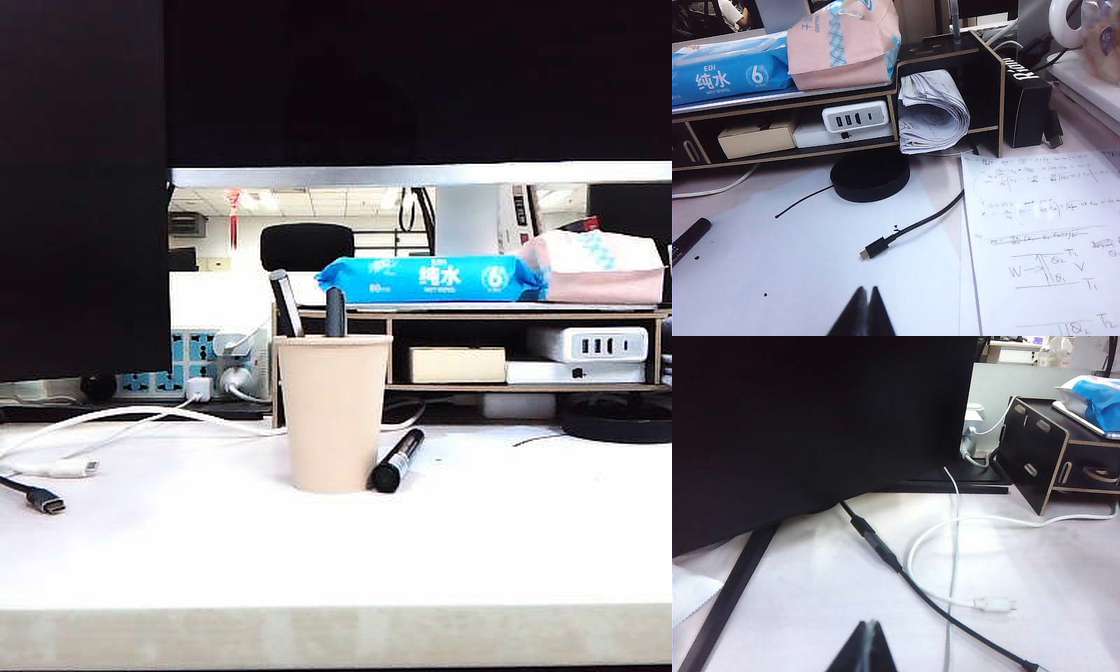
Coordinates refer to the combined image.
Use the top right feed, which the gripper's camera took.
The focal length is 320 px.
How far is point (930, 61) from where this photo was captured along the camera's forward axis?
43.8 centimetres

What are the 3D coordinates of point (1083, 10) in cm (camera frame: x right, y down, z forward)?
(23.1, -19.7, 40.2)

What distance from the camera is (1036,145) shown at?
1.366ft

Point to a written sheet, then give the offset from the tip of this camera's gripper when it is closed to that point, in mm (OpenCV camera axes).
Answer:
(1044,238), offset (137, 26, 188)

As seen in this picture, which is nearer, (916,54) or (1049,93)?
(1049,93)

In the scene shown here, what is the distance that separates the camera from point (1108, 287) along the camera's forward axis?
9.24 inches

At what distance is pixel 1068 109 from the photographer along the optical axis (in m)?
0.498

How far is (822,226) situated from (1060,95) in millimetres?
448

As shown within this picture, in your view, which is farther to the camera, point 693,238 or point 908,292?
point 693,238

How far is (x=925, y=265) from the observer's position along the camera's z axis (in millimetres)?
277

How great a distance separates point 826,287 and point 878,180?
0.438 feet

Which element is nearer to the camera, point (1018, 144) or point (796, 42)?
point (796, 42)

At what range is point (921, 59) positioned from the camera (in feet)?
1.429

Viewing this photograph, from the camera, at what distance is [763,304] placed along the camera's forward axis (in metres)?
0.267

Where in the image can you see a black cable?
[903, 231]

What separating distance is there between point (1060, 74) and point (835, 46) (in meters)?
0.342

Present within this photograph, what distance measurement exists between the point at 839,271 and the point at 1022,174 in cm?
22.9

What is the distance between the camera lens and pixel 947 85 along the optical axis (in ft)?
1.189

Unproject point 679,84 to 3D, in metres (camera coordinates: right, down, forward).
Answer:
(-0.250, -0.094, 0.362)
